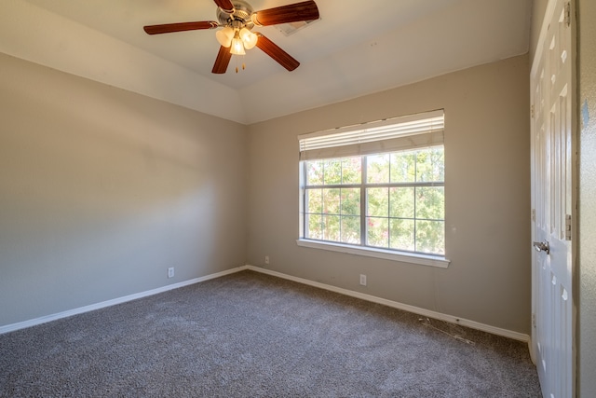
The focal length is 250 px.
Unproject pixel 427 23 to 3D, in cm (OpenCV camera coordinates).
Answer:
(116, -156, 222)

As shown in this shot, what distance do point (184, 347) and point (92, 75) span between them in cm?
294

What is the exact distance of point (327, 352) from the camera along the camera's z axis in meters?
2.00

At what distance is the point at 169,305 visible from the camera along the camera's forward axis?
2.88 meters

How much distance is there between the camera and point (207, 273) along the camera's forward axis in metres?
3.79

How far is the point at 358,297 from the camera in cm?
308

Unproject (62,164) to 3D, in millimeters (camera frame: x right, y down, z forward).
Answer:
(-2425, -355, 2574)

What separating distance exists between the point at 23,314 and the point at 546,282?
13.7ft

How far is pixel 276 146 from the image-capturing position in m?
3.96

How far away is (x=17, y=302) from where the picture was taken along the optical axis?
7.66ft

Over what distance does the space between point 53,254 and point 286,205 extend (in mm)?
2684

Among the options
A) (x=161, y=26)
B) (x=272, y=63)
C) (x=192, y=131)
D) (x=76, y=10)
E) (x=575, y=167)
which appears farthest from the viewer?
(x=192, y=131)

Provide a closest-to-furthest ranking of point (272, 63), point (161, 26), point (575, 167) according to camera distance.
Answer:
point (575, 167) → point (161, 26) → point (272, 63)

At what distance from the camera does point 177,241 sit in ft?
11.3

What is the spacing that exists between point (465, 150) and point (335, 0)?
1779mm

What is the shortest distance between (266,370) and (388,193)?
2.18m

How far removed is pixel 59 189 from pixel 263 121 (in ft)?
8.90

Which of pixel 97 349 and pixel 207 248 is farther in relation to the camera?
pixel 207 248

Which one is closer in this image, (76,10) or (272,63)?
(76,10)

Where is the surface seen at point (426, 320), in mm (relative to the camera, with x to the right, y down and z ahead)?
(1302, 1222, 2520)

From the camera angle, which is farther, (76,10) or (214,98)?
(214,98)

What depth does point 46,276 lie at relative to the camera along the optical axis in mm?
2480

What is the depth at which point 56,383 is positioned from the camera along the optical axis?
1.66 m
